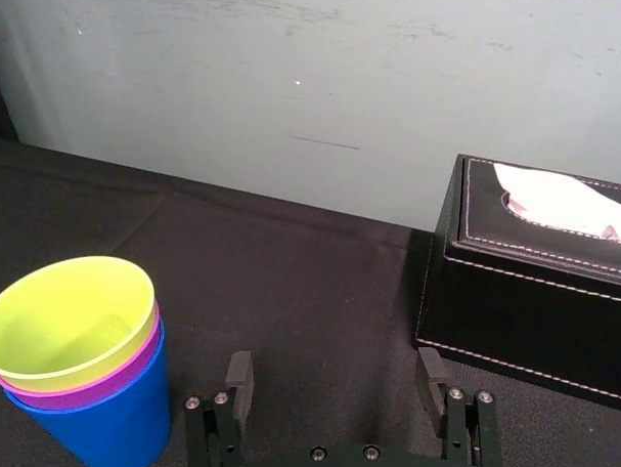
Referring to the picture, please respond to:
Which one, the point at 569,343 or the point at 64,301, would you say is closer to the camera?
the point at 64,301

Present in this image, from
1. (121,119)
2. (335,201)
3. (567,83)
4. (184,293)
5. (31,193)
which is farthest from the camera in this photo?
(121,119)

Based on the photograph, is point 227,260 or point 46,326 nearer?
point 46,326

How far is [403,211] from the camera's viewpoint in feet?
2.257

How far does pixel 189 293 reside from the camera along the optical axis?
314 millimetres

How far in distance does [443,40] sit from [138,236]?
0.447 metres

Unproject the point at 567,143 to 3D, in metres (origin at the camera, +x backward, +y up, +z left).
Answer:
(-0.550, 0.123, -0.351)

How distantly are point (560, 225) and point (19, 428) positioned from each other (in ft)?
1.105

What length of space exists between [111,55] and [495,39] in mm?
616

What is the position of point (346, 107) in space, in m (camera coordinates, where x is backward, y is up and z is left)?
(-0.618, 0.193, -0.054)

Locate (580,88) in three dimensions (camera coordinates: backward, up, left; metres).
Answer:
(-0.508, 0.183, -0.341)

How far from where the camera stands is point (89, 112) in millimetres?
785

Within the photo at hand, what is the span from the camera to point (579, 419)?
248 mm

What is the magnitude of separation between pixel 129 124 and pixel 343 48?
0.445 metres

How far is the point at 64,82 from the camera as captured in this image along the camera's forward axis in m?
0.763

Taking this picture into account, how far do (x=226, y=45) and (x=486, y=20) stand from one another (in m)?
0.370

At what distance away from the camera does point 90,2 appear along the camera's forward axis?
655mm

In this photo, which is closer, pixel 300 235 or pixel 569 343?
pixel 569 343

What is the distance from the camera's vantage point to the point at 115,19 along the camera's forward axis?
658mm

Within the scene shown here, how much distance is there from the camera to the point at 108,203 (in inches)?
15.96

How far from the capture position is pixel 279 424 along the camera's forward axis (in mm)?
234

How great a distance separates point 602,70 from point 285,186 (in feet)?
1.587

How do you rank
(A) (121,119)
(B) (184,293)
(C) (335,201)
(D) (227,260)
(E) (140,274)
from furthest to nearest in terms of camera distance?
(A) (121,119) → (C) (335,201) → (D) (227,260) → (B) (184,293) → (E) (140,274)
